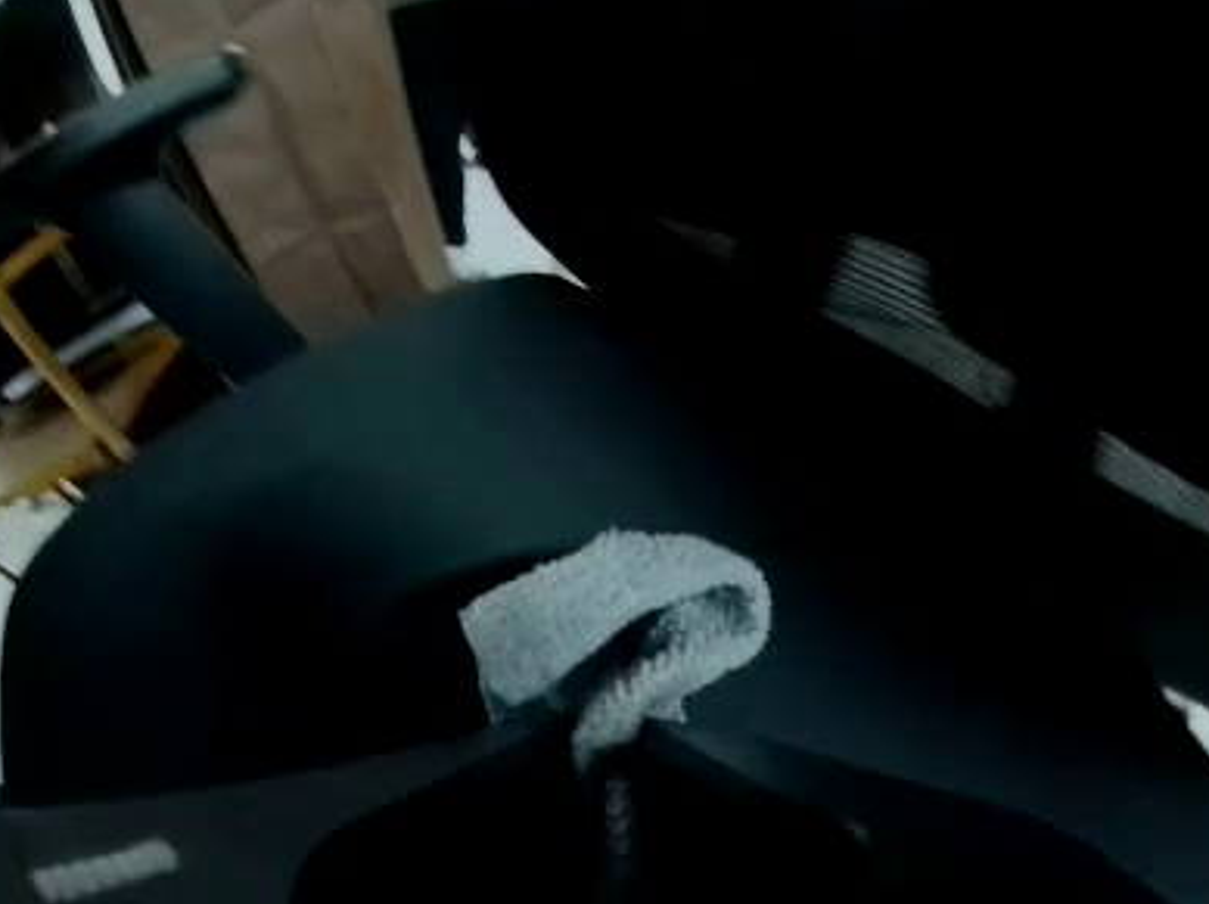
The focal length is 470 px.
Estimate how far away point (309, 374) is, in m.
0.240
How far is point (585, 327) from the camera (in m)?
0.274
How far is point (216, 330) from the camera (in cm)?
23.2
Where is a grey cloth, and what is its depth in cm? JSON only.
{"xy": [679, 629], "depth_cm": 10.5}
